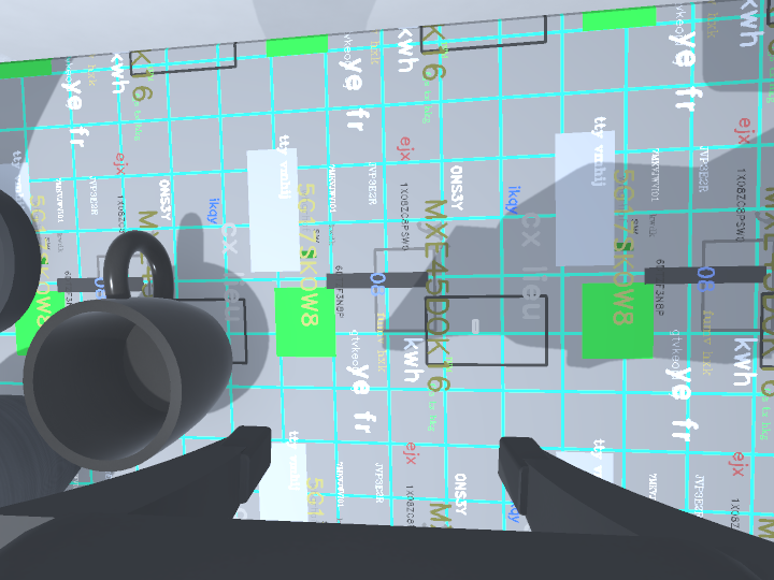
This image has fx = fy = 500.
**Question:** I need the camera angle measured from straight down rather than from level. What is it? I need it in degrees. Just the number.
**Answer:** 9

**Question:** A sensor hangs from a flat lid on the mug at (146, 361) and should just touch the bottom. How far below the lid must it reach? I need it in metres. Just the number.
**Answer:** 0.053

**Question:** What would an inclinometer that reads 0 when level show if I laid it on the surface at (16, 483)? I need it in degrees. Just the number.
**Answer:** 85

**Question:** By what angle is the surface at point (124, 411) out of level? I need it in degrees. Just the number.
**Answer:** 82

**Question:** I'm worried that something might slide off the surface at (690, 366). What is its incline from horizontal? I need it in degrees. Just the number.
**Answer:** 0

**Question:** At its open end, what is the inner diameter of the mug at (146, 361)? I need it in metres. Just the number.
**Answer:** 0.064

